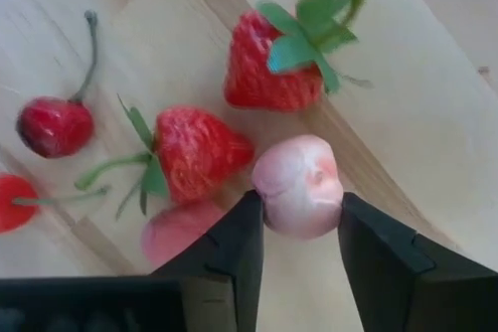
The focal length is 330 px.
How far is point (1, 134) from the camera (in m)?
0.14
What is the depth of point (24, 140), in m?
0.12
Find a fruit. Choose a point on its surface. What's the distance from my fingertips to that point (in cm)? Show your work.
Where the fingertips would meet: pixel (309, 207), depth ≈ 10.9 cm
Fruit: pixel (280, 69), depth ≈ 8.2 cm
Forward = object depth - fingertip depth = 8.2 - 10.9 = -2.7 cm
Right of the fingertips ≈ -1.0 cm
Down from the fingertips ≈ -3.9 cm
Total distance = sqrt(forward^2 + right^2 + down^2) = sqrt((-2.7)^2 + (-1.0)^2 + (-3.9)^2) = 4.8 cm
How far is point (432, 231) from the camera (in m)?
0.12
